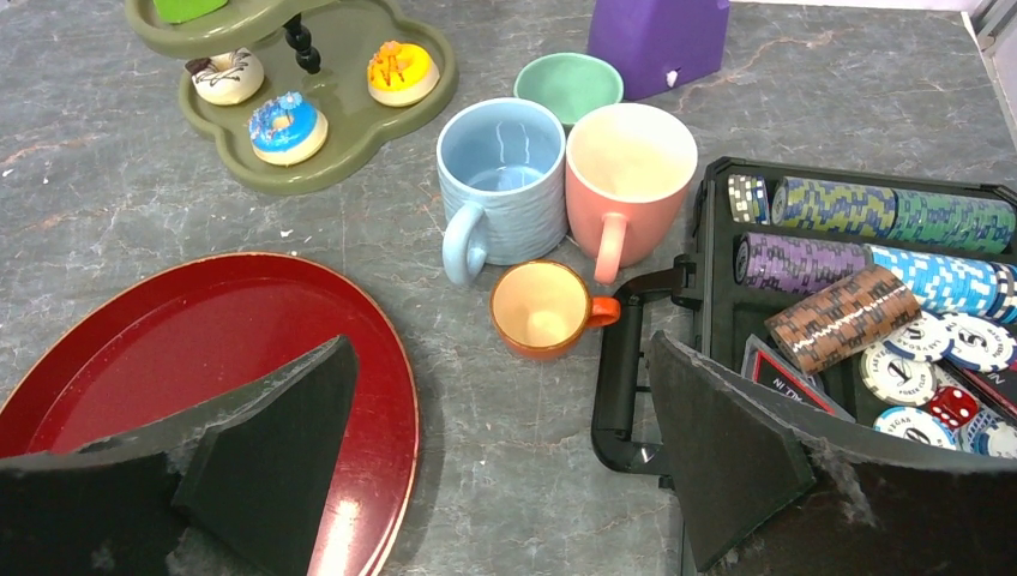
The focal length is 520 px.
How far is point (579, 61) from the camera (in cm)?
43.9
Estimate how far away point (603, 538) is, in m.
0.317
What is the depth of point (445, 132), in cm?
36.9
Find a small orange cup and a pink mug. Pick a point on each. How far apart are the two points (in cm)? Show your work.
Small orange cup: pixel (545, 309), depth ≈ 33.6 cm
Pink mug: pixel (630, 149), depth ≈ 35.2 cm
Offset across the image ≈ 12.3 cm
Depth offset = 35.2 − 33.6 = 1.6 cm
Distance = √(offset across the image² + depth offset²) = √(12.3² + 1.6²) = 12.4 cm
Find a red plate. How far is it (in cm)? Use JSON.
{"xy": [221, 318], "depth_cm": 40.7}
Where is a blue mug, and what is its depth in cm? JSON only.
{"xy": [503, 137], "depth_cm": 39.8}
